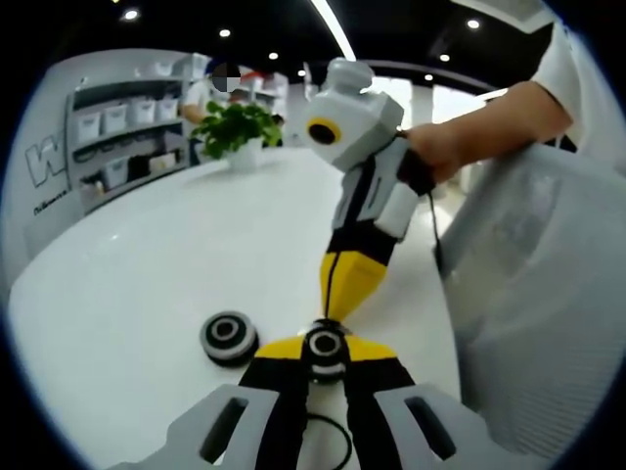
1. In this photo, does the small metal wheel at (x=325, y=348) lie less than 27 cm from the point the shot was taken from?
Yes.
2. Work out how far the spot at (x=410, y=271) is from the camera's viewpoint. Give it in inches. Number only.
9
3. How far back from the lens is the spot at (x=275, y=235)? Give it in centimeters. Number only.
29
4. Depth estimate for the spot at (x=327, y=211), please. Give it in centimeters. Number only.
36
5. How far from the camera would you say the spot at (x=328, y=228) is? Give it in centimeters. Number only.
31
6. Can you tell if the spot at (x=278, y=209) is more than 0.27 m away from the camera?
Yes.
